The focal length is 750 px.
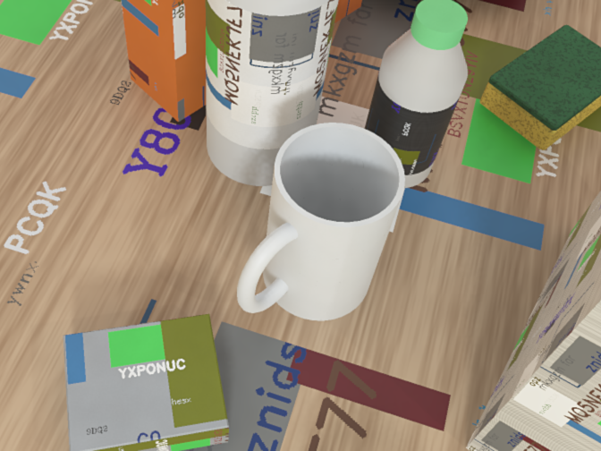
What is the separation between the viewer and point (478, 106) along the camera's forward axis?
22.94 inches

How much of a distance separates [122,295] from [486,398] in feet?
0.75

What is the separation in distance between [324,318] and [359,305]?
0.03 metres

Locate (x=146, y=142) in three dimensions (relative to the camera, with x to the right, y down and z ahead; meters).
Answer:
(-0.110, -0.059, 0.532)

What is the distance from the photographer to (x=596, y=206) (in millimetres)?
460

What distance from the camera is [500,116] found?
574 millimetres

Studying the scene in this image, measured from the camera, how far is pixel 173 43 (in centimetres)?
48.2

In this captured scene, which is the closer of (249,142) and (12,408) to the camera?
(12,408)

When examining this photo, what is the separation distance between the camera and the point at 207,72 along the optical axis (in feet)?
1.52

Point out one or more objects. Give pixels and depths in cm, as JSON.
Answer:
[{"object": "bottle", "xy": [420, 87], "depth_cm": 45.3}, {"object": "sponge", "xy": [554, 86], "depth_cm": 56.1}, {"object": "mug", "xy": [316, 247], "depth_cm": 40.0}, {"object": "box", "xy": [145, 387], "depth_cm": 40.4}]

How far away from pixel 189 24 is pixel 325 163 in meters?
0.13

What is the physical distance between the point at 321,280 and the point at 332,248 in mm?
35

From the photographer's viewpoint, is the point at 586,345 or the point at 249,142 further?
the point at 249,142

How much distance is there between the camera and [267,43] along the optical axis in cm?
41.2

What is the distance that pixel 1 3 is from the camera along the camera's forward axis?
23.47 inches

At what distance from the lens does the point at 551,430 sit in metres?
0.37

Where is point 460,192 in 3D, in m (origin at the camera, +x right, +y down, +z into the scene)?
(0.112, -0.023, 0.534)

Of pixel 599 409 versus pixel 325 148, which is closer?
pixel 599 409
